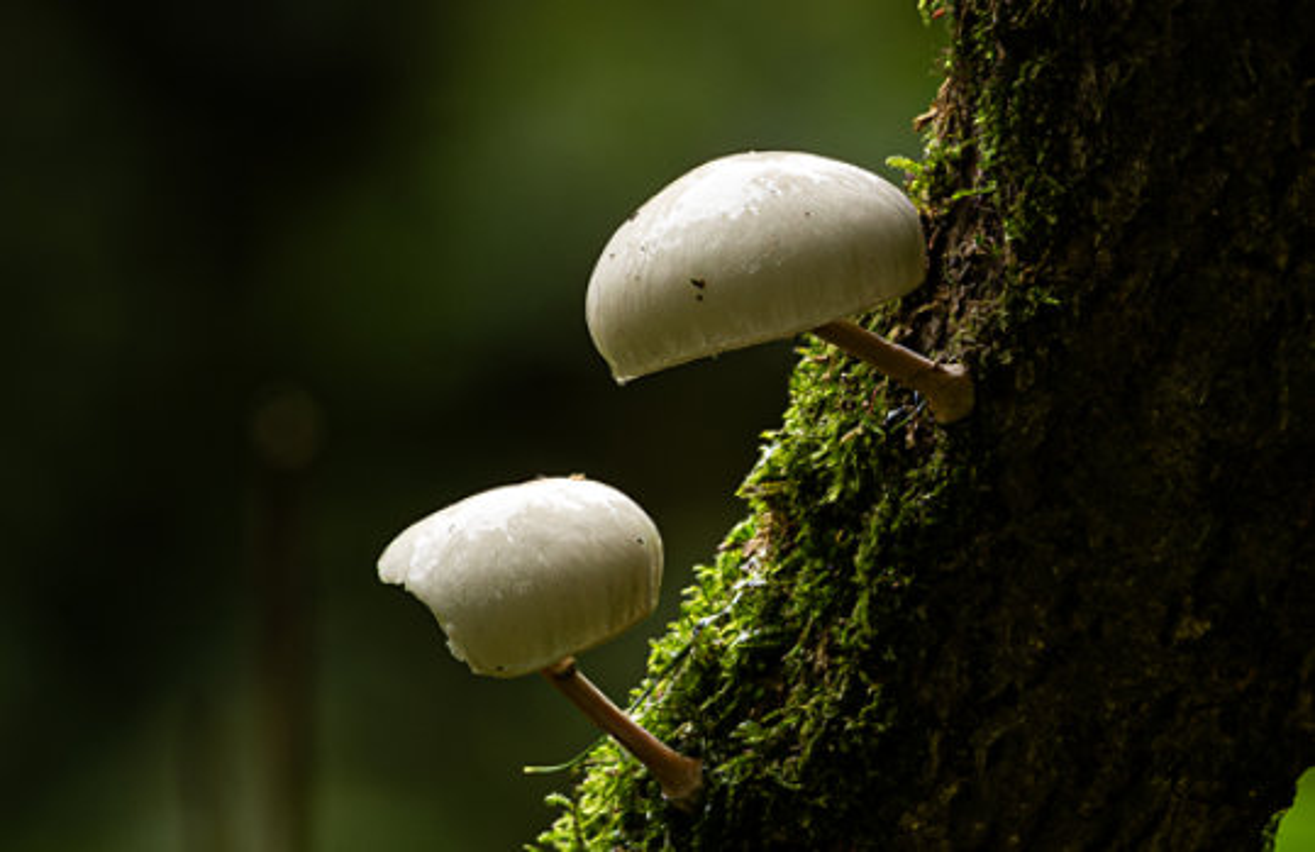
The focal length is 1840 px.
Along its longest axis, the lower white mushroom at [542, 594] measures 0.048 meters.
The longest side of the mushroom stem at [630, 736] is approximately 0.028 meters.
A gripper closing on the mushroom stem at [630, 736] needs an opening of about 0.003 meters.
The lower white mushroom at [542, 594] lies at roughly 0.241 meters from the camera.
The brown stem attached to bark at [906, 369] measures 0.005 meters across.
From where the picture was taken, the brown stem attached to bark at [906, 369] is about 0.253 meters away.
